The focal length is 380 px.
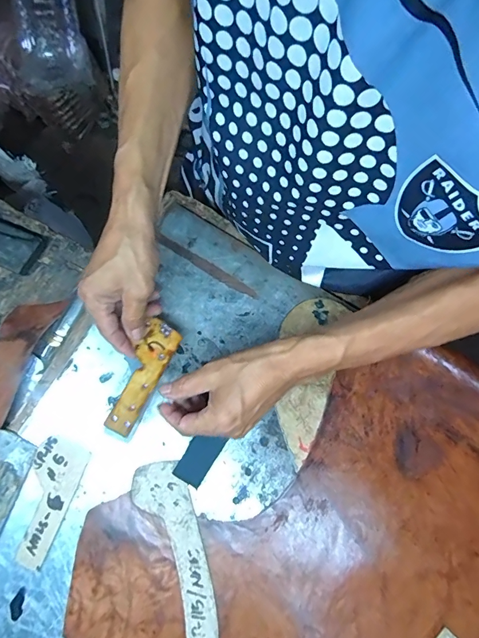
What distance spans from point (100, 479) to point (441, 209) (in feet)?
1.314

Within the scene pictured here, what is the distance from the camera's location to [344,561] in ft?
1.296

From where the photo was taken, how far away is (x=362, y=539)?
39.7 centimetres

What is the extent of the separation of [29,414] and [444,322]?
16.76 inches

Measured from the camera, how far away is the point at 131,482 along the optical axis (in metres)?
0.403

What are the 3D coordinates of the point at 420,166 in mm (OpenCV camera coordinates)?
(111, -93, 233)

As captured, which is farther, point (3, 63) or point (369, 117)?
point (3, 63)

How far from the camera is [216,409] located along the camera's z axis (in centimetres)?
33.3

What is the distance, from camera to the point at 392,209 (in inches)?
10.89

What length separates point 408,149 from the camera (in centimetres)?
22.9

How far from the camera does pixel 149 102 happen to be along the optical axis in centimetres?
33.4

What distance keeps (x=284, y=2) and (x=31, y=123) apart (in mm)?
1583

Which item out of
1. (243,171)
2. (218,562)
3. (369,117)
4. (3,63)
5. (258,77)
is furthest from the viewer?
(3,63)

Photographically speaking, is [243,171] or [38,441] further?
[38,441]

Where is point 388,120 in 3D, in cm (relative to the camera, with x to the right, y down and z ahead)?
(8.7, -11.7, 22.3)

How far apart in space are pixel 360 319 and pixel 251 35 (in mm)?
229

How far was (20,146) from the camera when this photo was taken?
1436mm

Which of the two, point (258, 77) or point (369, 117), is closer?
point (369, 117)

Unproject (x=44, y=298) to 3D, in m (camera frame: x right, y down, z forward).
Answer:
(-0.240, -0.026, 0.467)

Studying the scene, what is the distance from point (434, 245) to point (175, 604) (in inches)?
16.01

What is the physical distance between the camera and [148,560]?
38.5cm

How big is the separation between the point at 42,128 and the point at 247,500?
1.598 meters

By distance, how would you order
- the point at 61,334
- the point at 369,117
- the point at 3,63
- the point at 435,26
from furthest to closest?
the point at 3,63
the point at 61,334
the point at 369,117
the point at 435,26
